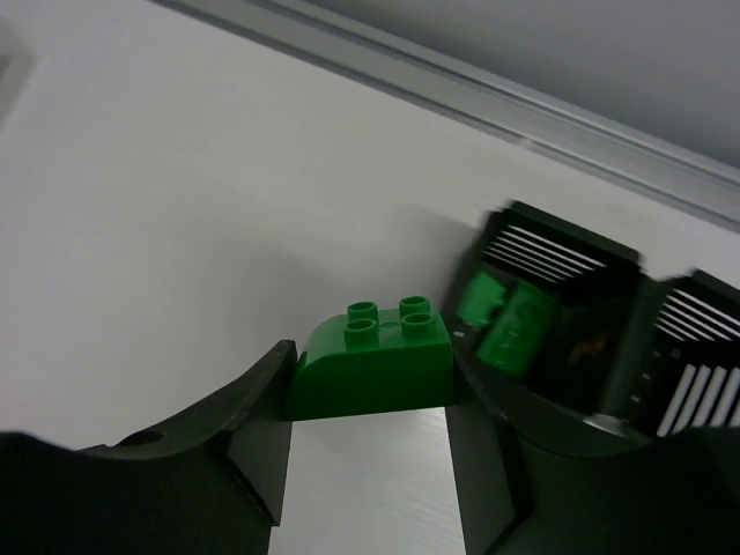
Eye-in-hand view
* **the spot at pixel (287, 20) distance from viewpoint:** 35 cm
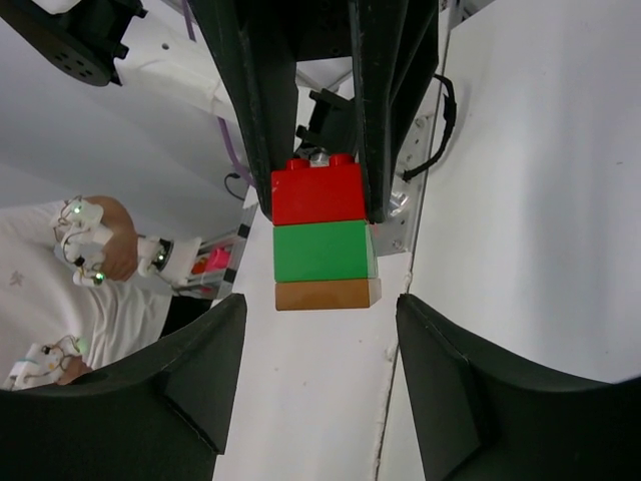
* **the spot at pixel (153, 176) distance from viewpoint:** 146 cm
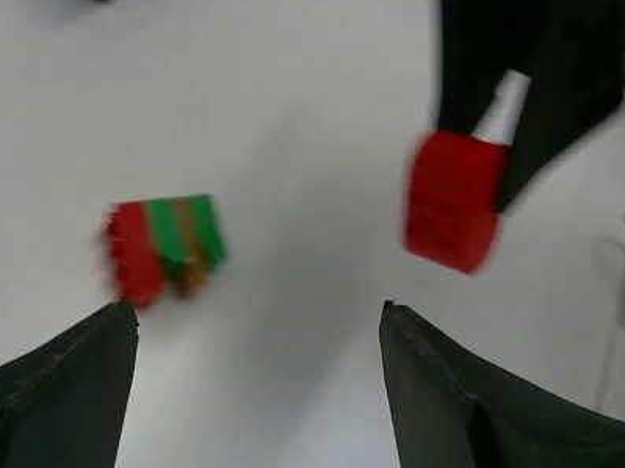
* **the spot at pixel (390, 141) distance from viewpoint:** 56 cm
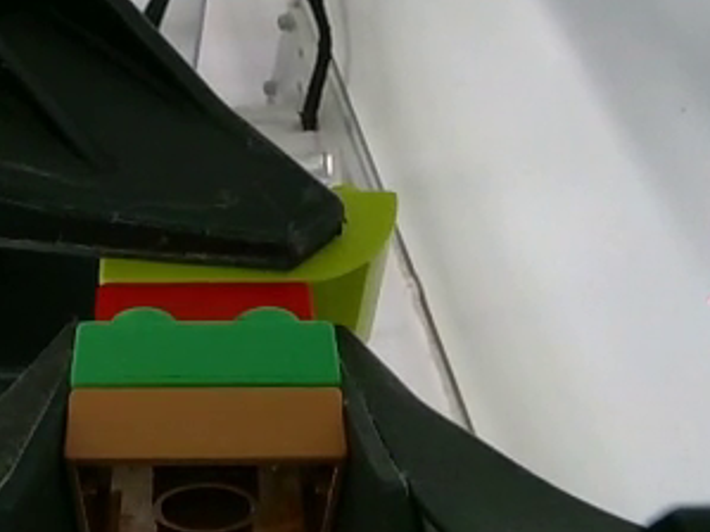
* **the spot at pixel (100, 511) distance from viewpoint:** 11 cm
